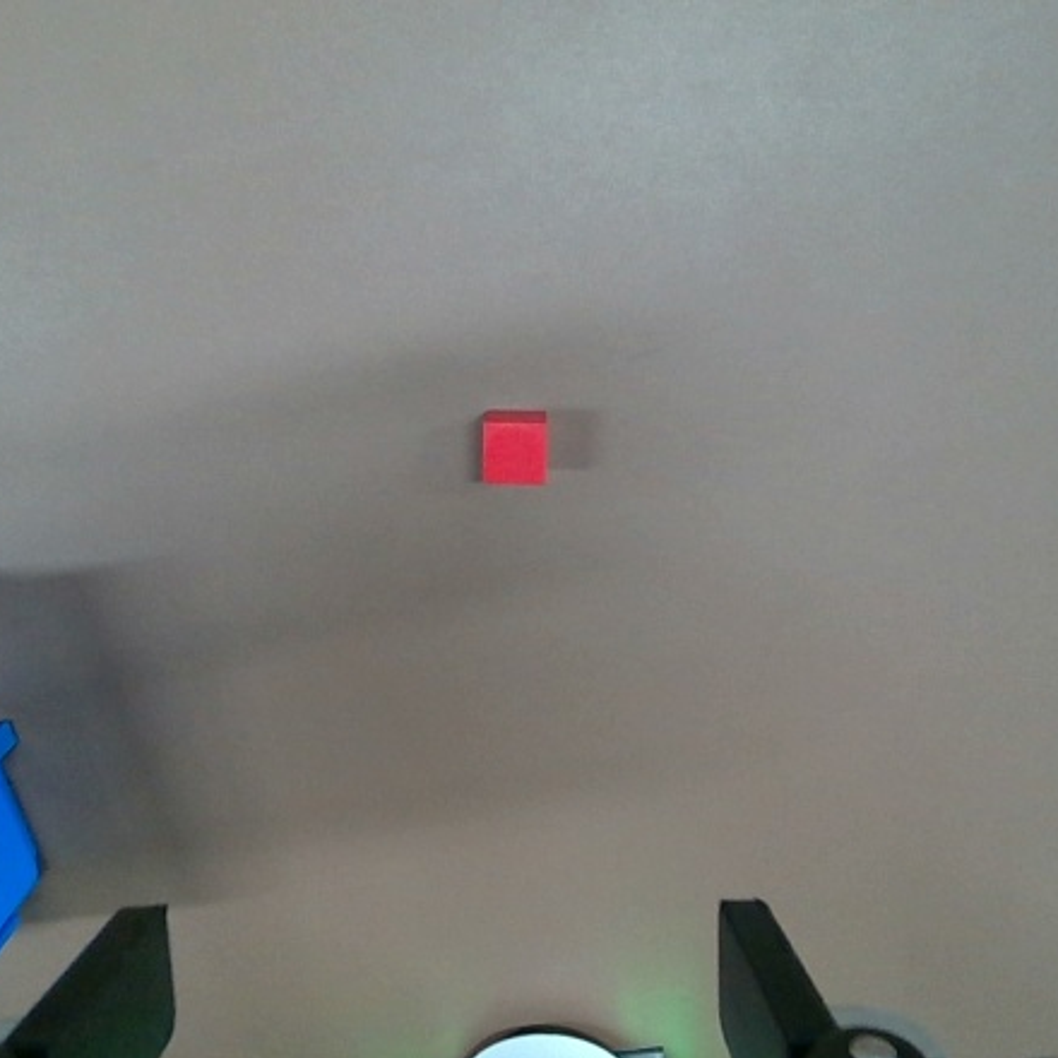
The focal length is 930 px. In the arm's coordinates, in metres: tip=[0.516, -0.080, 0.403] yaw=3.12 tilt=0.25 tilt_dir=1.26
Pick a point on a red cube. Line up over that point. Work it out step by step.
Red cube: pixel (515, 434)
Going straight down, the gripper lands at: (530, 451)
Offset right in the picture ≈ -0.008 m
Offset up in the picture ≈ 0.010 m
Picture right, in the arm's axes = (cos(yaw), sin(yaw)) = (cos(3.12), sin(3.12)) = (-1.000, 0.022)
Picture up, in the arm's axes = (-sin(yaw), cos(yaw)) = (-0.022, -1.000)
Move = offset right · picture right + offset up · picture up = -0.008 · (-1.000, 0.022) + 0.010 · (-0.022, -1.000) = (0.008, -0.010) m
New position = tip + move = (0.516, -0.080) + (0.008, -0.010) = (0.524, -0.090) m
Length of the move = √(0.008² + (-0.010)²) = 0.013 m
Lined up before the move (within 0.02 m)? 0.013 < 0.02, so yes
